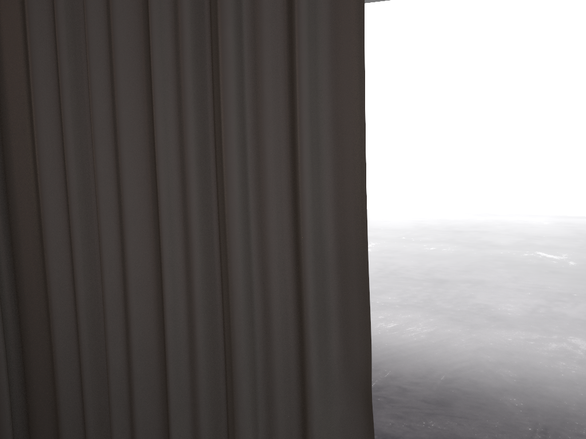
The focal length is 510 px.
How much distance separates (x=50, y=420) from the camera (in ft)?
2.93

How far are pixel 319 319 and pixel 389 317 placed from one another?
7.91ft

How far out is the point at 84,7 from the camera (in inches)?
29.1

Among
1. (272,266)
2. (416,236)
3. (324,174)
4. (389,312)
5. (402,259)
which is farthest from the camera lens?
(416,236)

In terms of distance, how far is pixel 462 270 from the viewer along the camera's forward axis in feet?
13.0

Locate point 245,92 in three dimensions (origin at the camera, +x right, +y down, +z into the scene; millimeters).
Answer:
(-64, -137, 681)

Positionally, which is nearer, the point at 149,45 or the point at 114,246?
the point at 149,45

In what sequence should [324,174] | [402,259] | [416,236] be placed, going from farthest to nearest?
[416,236] → [402,259] → [324,174]

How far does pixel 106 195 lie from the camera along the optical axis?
2.52ft

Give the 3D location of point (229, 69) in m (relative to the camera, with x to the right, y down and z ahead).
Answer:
(-0.08, -0.16, 0.67)

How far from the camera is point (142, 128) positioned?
2.48 ft

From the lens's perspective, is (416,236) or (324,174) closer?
(324,174)

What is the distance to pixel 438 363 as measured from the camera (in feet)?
7.67

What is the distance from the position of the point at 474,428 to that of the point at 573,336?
3.76 feet

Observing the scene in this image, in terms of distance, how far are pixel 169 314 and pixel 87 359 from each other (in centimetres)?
20

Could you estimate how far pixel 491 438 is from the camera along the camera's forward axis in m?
1.74

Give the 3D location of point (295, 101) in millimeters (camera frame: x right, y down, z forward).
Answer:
(3, -117, 637)

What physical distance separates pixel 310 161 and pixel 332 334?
0.23m

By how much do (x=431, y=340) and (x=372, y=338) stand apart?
0.30 metres

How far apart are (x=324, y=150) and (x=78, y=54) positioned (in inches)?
17.3

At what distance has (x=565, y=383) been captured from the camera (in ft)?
6.97

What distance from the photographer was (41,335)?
34.6 inches

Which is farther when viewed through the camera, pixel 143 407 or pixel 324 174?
pixel 143 407
